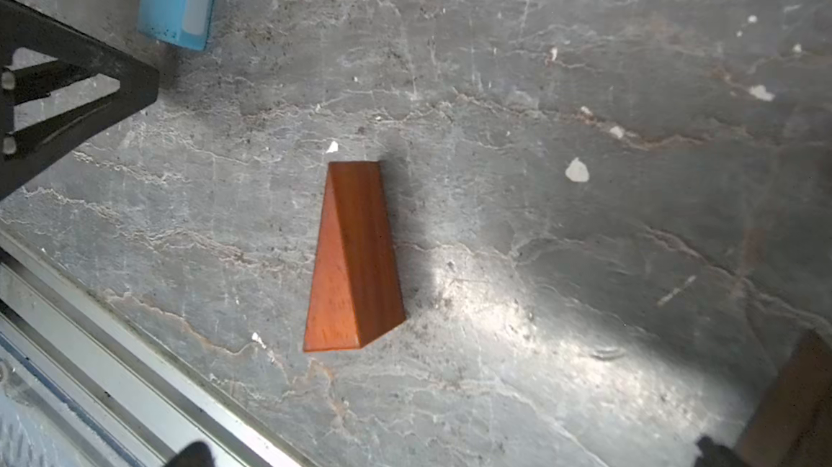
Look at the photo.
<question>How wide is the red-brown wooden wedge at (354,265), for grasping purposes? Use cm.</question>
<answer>3.1 cm</answer>
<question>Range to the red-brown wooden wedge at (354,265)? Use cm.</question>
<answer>16.4 cm</answer>
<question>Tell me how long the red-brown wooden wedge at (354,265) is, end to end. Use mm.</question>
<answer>64 mm</answer>
